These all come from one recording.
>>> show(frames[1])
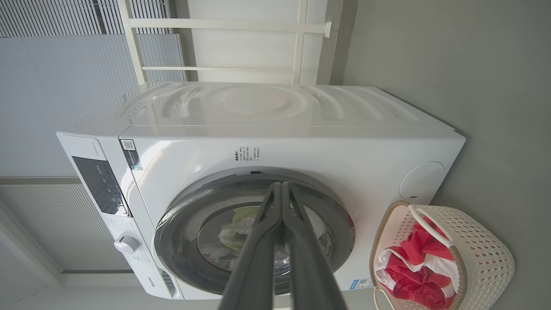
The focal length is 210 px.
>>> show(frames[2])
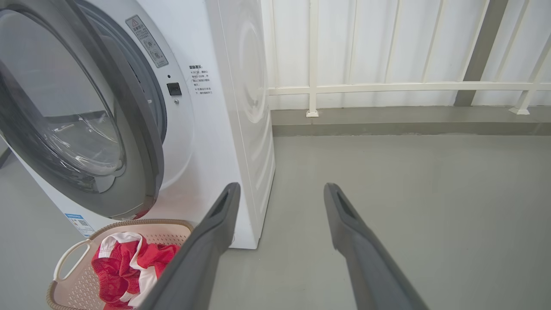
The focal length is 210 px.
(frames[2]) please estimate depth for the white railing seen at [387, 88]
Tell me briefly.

Around 39.9 inches.

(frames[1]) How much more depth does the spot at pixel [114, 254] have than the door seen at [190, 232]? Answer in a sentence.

The spot at pixel [114, 254] is 44.4 inches farther back.

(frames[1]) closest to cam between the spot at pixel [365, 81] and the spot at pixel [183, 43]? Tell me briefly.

Looks like the spot at pixel [365, 81].

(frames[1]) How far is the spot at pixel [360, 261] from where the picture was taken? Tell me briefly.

Somewhere near 23.7 inches.

